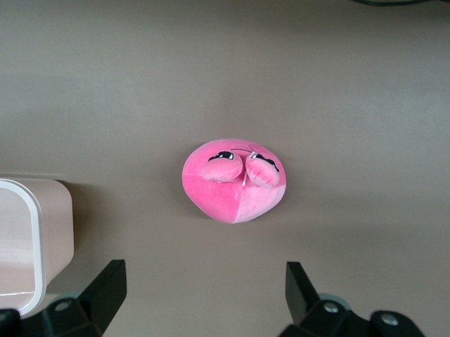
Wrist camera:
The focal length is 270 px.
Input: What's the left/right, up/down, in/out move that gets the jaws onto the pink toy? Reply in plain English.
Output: Seen from the gripper's frame, the fingertips reach the pink toy by moving 2.4 centimetres to the right, 0.6 centimetres up and 24.8 centimetres forward.
